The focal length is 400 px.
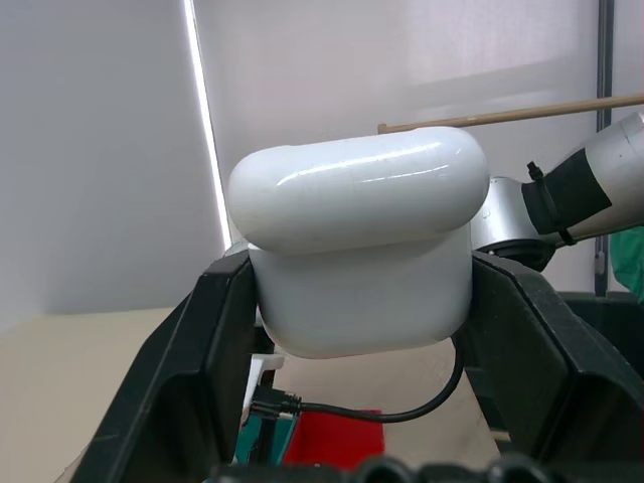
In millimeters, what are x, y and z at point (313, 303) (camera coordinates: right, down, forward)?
(-2, 14, 90)

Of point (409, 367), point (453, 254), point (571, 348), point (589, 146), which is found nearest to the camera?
point (571, 348)

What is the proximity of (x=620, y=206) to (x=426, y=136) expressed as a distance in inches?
9.73

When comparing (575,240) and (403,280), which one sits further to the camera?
(575,240)

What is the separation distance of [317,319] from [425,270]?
27mm

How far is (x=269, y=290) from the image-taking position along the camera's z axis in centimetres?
9.1

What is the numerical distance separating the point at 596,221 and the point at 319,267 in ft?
0.851

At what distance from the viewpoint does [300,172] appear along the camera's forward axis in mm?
75

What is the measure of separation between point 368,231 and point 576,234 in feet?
0.863

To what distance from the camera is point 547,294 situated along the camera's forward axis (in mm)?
72

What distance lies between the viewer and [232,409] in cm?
7.3

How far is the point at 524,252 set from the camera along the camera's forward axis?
288 millimetres

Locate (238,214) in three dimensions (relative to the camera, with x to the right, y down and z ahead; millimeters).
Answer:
(-16, -5, 76)

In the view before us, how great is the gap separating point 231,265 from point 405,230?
3.8cm

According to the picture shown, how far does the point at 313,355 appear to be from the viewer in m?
0.095

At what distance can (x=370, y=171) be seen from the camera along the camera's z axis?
7.4 centimetres

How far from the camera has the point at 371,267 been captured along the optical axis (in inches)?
3.43

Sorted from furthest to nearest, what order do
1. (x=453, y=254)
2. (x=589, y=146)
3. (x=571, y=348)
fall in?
(x=589, y=146), (x=453, y=254), (x=571, y=348)

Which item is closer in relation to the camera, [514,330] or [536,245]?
[514,330]

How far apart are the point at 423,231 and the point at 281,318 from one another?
38mm

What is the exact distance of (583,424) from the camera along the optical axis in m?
0.062

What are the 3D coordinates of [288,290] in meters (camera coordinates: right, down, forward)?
(-0.008, 0.011, 0.090)

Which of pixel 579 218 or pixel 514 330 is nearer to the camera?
pixel 514 330
